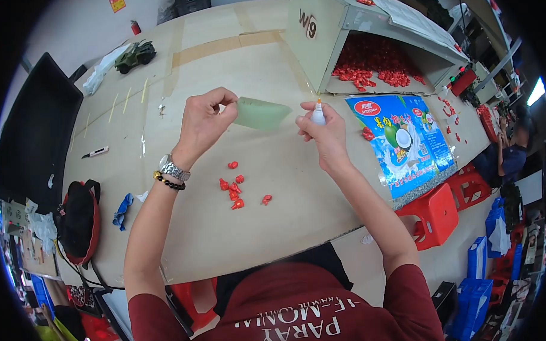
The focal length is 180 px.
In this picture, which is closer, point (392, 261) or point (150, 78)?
point (392, 261)

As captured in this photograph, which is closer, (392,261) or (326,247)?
(392,261)

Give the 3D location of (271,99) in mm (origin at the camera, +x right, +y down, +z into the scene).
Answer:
(-4, -178, 435)

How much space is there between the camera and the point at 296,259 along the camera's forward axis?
465 mm

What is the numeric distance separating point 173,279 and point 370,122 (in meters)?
0.613

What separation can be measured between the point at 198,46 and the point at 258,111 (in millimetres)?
470

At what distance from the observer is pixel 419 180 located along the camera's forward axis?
0.391m

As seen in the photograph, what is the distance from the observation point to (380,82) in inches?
18.44

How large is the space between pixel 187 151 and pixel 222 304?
361 mm

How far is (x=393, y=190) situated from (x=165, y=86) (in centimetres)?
68.3

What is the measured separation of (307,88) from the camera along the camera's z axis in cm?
46.0

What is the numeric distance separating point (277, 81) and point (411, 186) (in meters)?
0.459

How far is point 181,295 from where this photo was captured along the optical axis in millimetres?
485

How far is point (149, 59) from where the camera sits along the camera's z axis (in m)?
0.464

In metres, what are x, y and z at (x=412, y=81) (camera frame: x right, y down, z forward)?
(0.528, -0.356, 0.492)

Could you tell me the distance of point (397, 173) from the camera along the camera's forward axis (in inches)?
15.44

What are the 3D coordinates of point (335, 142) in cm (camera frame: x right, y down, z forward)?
(10.4, -4.7, 29.1)

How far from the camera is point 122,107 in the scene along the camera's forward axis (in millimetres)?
413

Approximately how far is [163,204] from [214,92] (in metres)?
0.174

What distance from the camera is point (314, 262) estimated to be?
1.484ft
